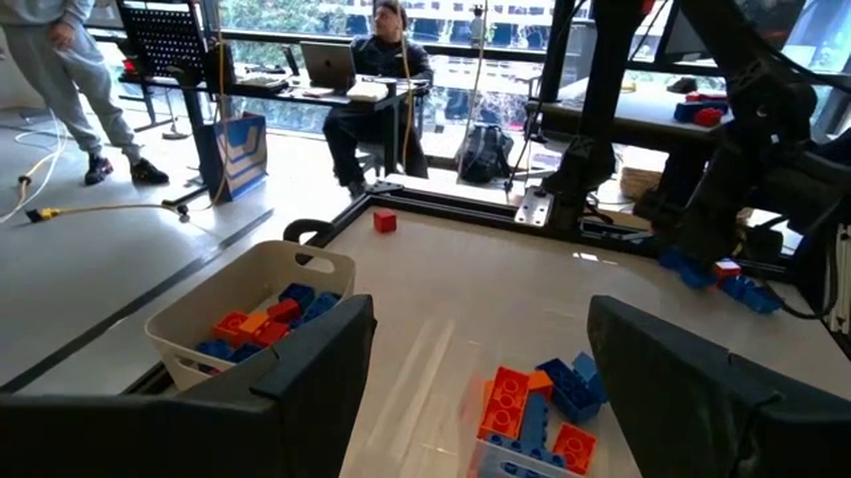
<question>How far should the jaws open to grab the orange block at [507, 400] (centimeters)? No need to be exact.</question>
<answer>Just about 3 centimeters.</answer>
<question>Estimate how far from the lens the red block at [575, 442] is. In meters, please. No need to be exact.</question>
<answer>I'd estimate 0.37 meters.</answer>
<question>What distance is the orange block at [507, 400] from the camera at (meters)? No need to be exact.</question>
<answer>It's 0.38 meters away.</answer>
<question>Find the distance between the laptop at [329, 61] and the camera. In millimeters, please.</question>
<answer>2243 millimeters from the camera.</answer>
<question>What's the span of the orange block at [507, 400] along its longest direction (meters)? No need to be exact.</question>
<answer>My estimate is 0.06 meters.</answer>
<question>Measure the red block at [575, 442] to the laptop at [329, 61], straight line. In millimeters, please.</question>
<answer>Roughly 2278 millimeters.</answer>
